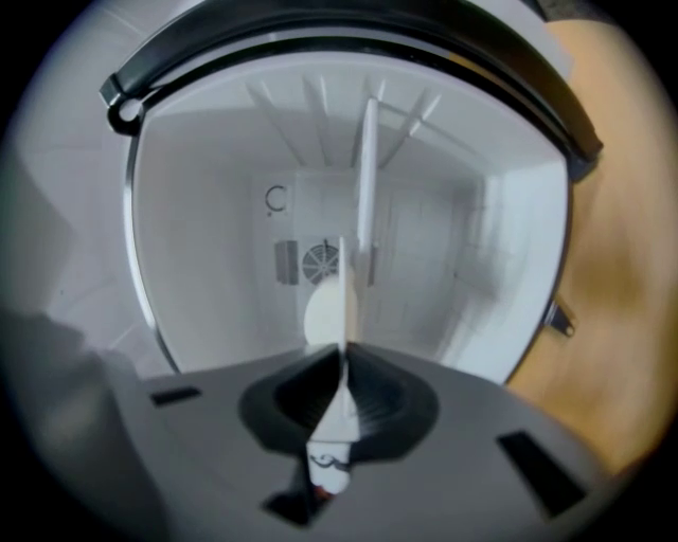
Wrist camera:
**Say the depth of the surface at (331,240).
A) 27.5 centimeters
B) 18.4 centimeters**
A

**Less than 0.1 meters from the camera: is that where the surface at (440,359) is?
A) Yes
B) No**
B

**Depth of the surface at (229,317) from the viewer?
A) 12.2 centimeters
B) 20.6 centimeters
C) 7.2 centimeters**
B

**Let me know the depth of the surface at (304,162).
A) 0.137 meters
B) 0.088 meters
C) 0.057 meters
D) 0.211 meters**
D

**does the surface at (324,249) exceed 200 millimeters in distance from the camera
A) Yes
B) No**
A

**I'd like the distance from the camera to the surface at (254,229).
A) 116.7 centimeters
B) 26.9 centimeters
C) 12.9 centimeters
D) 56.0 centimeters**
B

